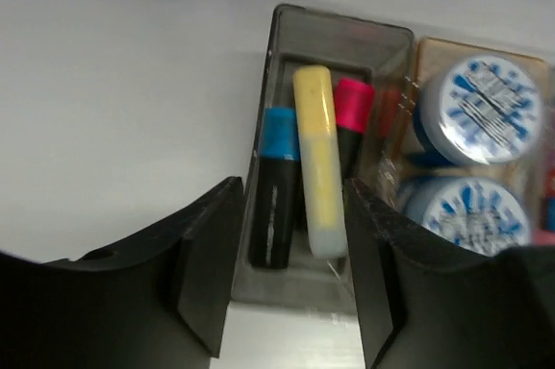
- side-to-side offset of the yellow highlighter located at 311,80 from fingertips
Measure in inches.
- Right by 0.4 inches.
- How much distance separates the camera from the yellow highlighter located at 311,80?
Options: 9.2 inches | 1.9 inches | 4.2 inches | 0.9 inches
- 9.2 inches
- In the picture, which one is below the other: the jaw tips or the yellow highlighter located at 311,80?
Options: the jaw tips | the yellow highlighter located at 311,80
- the jaw tips
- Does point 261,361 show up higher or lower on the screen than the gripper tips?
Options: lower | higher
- lower
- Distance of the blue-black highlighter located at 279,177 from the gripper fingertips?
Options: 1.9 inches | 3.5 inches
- 3.5 inches
